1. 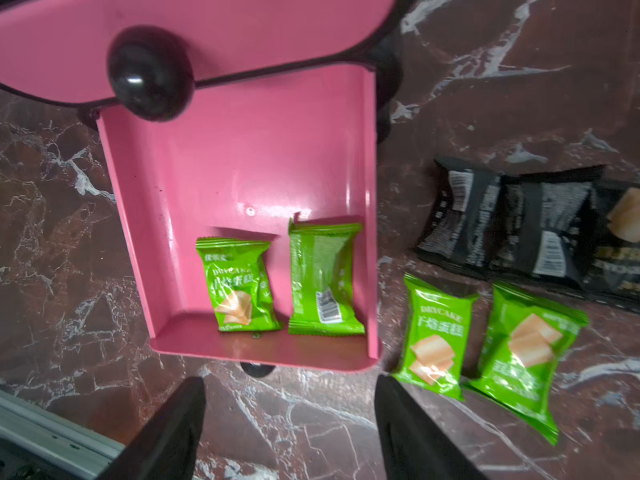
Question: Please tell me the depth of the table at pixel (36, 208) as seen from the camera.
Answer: roughly 292 millimetres

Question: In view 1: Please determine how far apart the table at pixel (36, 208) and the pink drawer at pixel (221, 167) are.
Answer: roughly 299 millimetres

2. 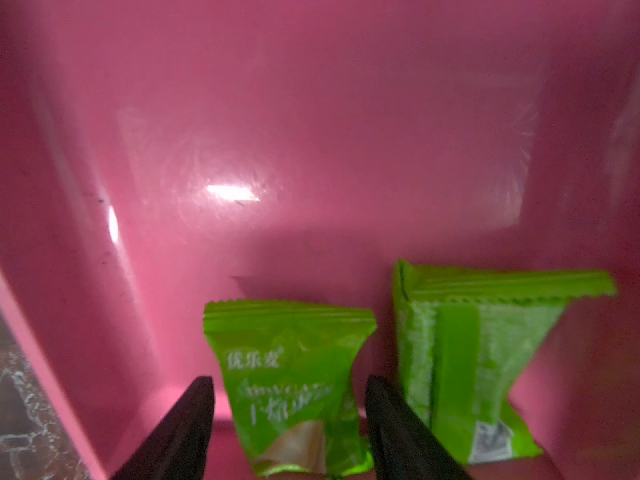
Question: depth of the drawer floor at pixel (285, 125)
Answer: roughly 81 millimetres

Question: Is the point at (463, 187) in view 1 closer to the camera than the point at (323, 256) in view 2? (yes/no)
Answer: no

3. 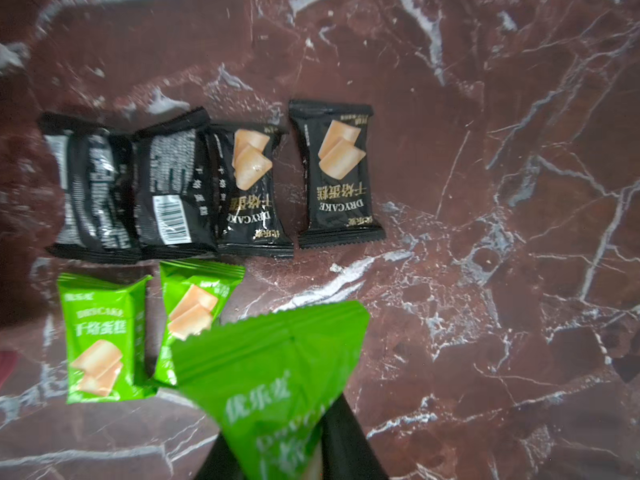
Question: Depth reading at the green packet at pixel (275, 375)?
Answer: roughly 63 millimetres

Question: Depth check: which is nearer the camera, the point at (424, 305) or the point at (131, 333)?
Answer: the point at (131, 333)

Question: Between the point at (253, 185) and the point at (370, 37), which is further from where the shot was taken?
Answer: the point at (370, 37)

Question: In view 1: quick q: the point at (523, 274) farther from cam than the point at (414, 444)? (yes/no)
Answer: yes

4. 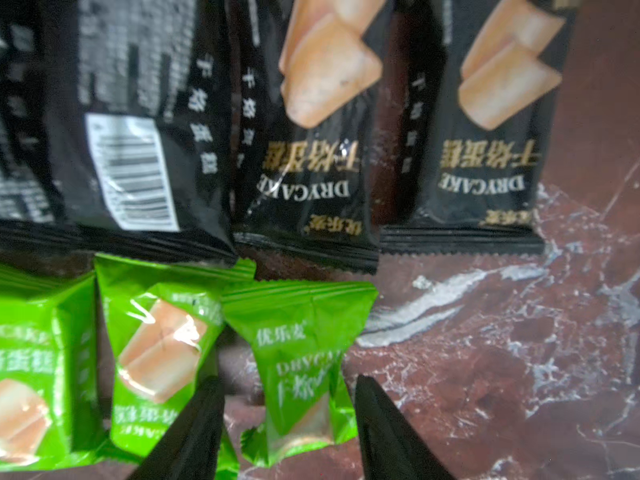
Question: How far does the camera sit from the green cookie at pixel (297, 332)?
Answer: roughly 83 millimetres

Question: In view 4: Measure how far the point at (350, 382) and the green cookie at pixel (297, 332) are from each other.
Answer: roughly 59 millimetres

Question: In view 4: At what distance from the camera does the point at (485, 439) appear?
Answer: roughly 155 millimetres

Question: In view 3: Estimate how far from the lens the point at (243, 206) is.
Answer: roughly 149 millimetres

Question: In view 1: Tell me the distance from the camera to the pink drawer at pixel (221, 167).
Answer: roughly 189 millimetres

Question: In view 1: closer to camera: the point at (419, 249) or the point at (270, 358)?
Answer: the point at (270, 358)

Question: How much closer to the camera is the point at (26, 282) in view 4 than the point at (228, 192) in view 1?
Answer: 115 millimetres

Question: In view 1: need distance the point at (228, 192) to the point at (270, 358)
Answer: roughly 114 millimetres

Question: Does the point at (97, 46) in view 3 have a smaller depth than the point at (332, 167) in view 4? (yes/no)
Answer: no

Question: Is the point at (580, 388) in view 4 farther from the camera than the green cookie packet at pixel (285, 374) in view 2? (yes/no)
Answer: yes

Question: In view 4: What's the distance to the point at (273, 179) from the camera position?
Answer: roughly 72 millimetres

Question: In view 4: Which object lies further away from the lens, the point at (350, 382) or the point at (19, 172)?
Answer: the point at (350, 382)

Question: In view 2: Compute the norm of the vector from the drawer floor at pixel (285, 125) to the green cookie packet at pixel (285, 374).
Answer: roughly 70 millimetres

